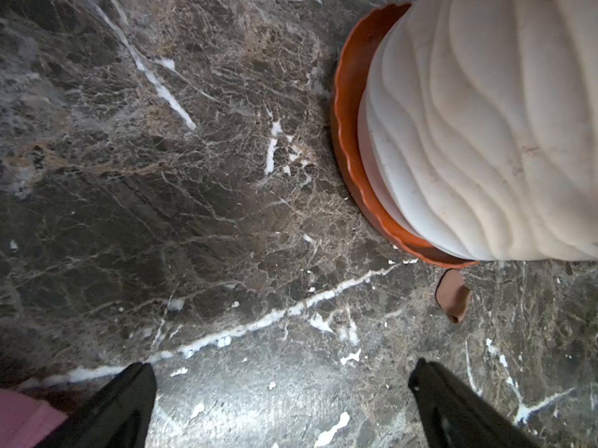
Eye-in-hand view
1. Up or down in the image to point at the pot at (x=512, y=132)?
It's up.
2. Would the gripper still be short of the pot at (x=512, y=132) after advancing 0.07 metres in the direction it points?
no
3. how much left or right till im lined up with the pot at (x=512, y=132)
Roughly is fine.
Just about 0.10 metres to the right.
